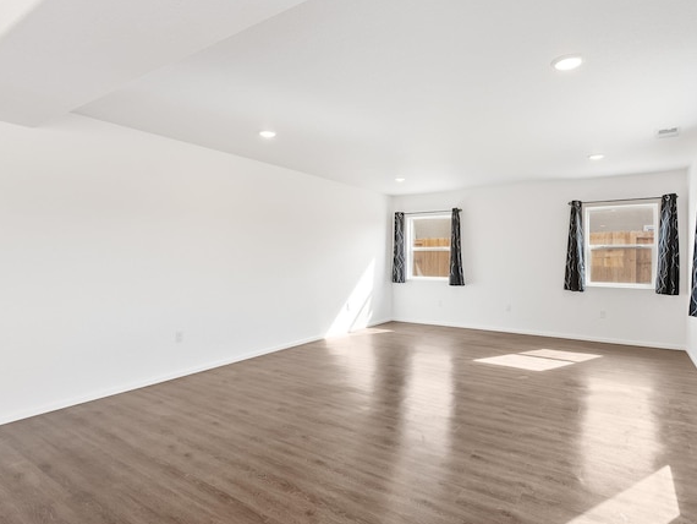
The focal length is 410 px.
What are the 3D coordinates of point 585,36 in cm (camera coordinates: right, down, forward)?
(125, -119, 210)

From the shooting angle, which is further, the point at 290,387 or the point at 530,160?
the point at 530,160

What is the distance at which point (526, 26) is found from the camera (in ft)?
6.64

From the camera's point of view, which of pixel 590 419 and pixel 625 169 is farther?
pixel 625 169

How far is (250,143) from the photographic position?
4377 mm

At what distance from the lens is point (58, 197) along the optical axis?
11.4ft

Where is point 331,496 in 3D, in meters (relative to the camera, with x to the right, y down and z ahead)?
(-0.08, 1.21, 2.14)

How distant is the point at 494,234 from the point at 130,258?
17.6 ft

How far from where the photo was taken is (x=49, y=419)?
3253 mm

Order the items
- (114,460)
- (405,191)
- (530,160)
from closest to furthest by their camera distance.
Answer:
(114,460) → (530,160) → (405,191)

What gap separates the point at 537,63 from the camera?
2396 mm

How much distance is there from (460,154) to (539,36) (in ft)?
8.34

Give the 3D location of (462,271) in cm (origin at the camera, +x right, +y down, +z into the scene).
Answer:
(201, 16, 709)

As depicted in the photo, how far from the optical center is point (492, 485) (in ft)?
7.24

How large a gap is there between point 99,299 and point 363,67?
3.00m

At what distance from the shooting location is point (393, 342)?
5.97 m

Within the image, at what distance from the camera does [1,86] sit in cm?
248

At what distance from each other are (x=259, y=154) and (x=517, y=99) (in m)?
2.96

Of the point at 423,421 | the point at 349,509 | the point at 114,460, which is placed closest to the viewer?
the point at 349,509

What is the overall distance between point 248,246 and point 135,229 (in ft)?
4.42

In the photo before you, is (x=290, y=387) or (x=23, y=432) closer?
(x=23, y=432)

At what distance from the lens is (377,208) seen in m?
7.46

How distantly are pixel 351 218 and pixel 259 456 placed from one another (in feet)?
15.2
